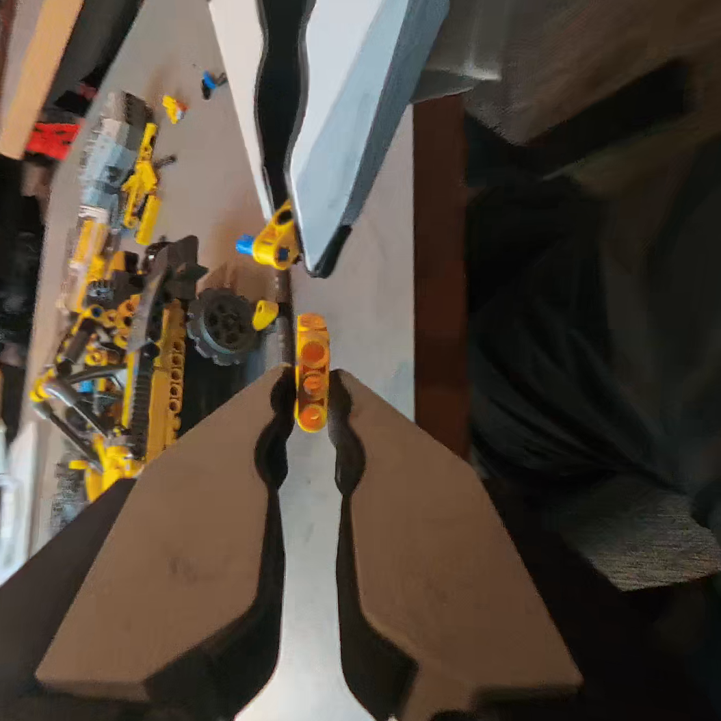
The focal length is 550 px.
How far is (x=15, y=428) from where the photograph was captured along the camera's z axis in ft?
5.948

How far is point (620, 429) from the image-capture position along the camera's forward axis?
1.009 feet

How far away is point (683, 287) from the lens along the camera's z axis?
0.827 ft

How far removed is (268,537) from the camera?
81 mm

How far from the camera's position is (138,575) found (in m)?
0.072

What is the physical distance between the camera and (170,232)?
0.423 m

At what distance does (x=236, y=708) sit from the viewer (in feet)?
0.223

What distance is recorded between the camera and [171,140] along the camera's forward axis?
0.456 meters
